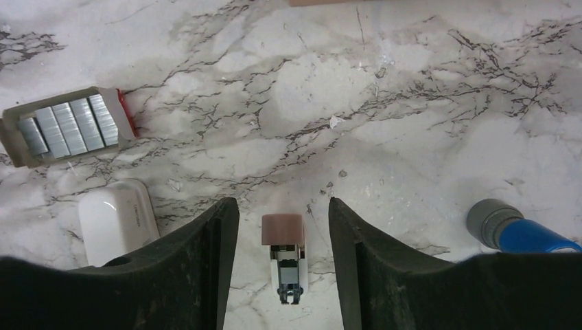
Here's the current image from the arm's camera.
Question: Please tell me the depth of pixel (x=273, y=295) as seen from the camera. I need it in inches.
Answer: The camera is 9.2 in from pixel (x=273, y=295).

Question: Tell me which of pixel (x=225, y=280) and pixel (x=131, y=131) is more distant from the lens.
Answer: I think pixel (x=131, y=131).

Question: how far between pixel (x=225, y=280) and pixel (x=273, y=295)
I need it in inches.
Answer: Straight line: 5.1 in.

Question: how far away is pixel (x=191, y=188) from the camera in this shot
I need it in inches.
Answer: Roughly 8.5 in.

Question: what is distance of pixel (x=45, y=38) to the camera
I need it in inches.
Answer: 7.7 in or so.

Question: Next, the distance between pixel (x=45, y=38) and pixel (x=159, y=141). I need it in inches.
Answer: Close to 3.9 in.

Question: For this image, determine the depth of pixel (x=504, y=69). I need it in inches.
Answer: Approximately 7.7 in.

